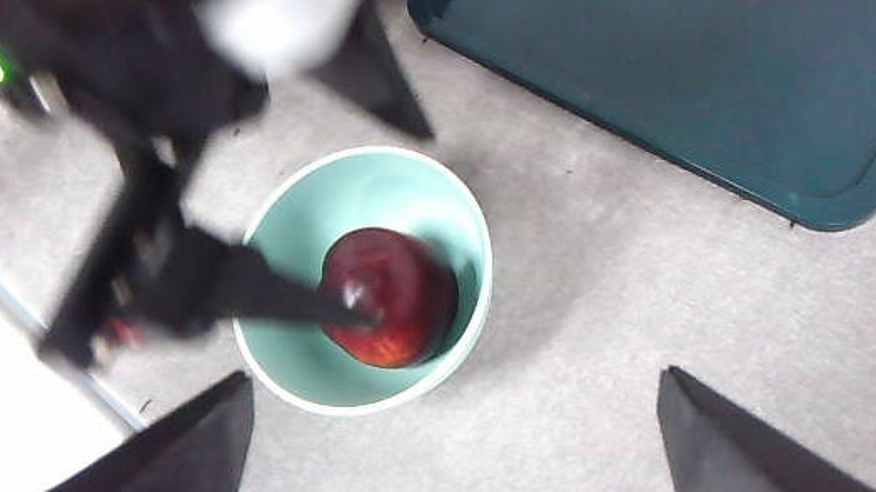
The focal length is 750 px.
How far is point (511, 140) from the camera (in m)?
0.388
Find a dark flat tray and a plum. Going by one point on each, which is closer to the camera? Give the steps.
Dark flat tray: at (709, 0), depth ≈ 38.0 cm
Plum: at (394, 299), depth ≈ 31.2 cm
Compare the depths: 31.2 < 38.0
Answer: plum
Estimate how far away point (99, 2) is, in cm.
17.8
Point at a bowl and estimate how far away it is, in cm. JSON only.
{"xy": [301, 391], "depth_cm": 30.3}
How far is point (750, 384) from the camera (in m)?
0.316
